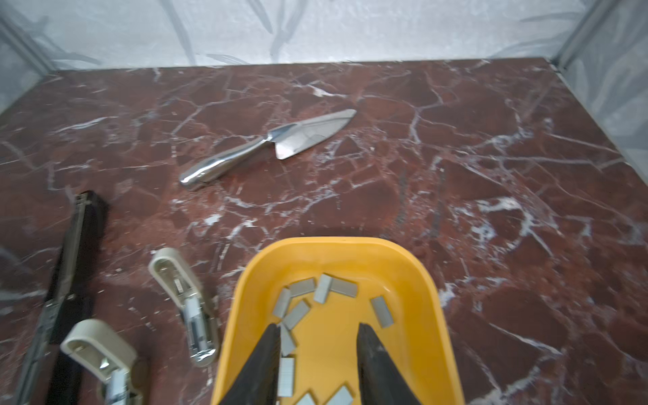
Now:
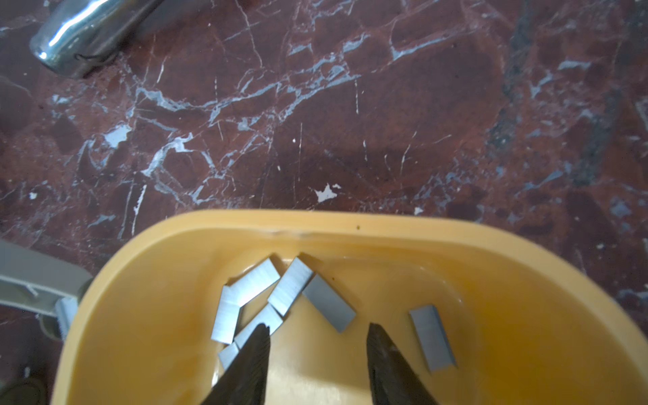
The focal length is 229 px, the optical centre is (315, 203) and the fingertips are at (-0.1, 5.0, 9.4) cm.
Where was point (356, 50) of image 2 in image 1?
[336, 184]
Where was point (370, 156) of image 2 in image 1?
[345, 227]
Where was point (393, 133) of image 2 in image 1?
[355, 218]
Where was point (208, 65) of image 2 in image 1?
[265, 187]
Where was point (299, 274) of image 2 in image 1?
[325, 280]
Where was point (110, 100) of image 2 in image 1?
[209, 202]
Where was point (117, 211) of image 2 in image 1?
[209, 258]
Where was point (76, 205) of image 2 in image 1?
[182, 256]
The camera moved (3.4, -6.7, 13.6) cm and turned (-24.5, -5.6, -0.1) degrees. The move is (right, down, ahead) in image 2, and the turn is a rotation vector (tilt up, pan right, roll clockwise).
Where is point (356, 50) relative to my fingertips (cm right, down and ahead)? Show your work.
In image 1: (336, 184)
Lens distortion: small, but non-square pixels can throw off triangulation
Depth by eye ≈ 14.4 cm
Right of the camera ≈ 2.6 cm
Down from the camera ≈ -9.1 cm
From the fingertips = (right, down, depth) - fingertips = (2.6, -9.1, 14.4) - (-0.1, 5.0, 9.4) = (2.7, -14.1, 5.0) cm
Between the fingers? no
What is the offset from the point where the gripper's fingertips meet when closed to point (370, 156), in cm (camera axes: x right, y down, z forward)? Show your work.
In image 1: (345, 227)
Lens distortion: small, but non-square pixels can throw off triangulation
Depth by eye ≈ 13.3 cm
Right of the camera = (x - centre x) * depth / focal length = (370 - 315) * 13.3 / 229 = 3.2 cm
Down from the camera = (y - centre y) * depth / focal length = (156 - 203) * 13.3 / 229 = -2.7 cm
From the fingertips = (right, down, depth) - fingertips = (3.2, -2.7, 13.3) - (-0.1, 5.0, 9.4) = (3.3, -7.7, 3.9) cm
Between the fingers? no
